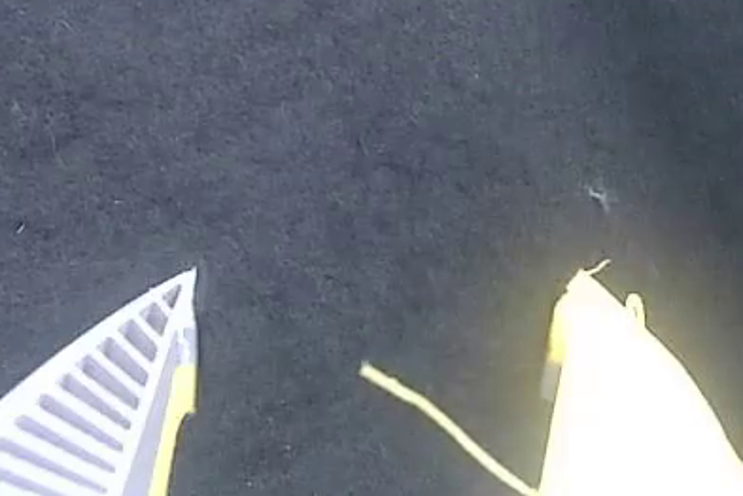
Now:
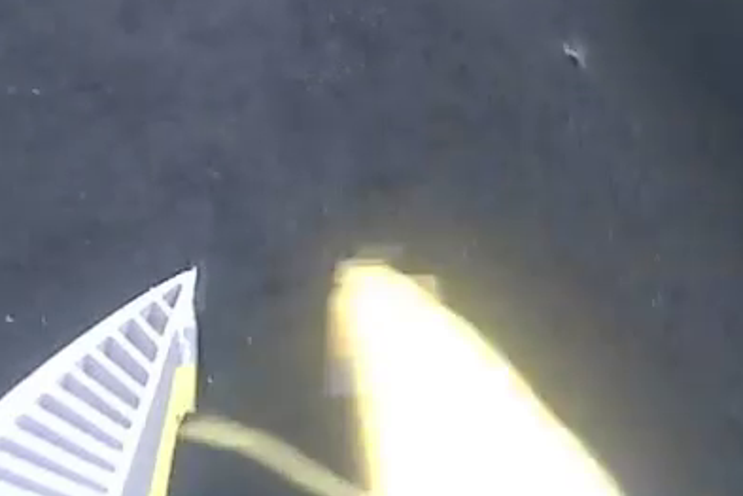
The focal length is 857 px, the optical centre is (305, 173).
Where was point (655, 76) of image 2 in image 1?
[671, 221]
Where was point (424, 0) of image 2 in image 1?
[460, 138]
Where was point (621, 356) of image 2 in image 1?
hidden
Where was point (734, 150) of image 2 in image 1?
out of view
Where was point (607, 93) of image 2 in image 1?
[627, 235]
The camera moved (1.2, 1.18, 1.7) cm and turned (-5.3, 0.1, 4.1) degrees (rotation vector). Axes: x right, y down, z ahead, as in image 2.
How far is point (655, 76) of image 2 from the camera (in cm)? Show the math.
Same point in image 1: (671, 221)
Lens distortion: small
With the camera's turn undone = (671, 221) rotated by (5.3, -0.1, -4.1) degrees = (669, 115)
Shift in y = 115 - 76 = 39 px
Pixels from centre = 115 - 173 = -58 px
Depth = (focal length * move down - pixels from centre * move ahead) / shift = (857 * 1.18 - (-58) * 1.7) / 39 = (1011.26 - (-98.6)) / 39 = 1109.86 / 39 = 28.5 cm
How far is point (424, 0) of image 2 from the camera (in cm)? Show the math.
Same point in image 1: (460, 138)
Lens distortion: small
With the camera's turn undone = (460, 138) rotated by (5.3, -0.1, -4.1) degrees = (454, 47)
Shift in y = 47 - 0 = 47 px
Pixels from centre = 47 - 173 = -126 px
Depth = (focal length * move down - pixels from centre * move ahead) / shift = (857 * 1.18 - (-126) * 1.7) / 47 = (1011.26 - (-214.2)) / 47 = 1225.46 / 47 = 26.1 cm
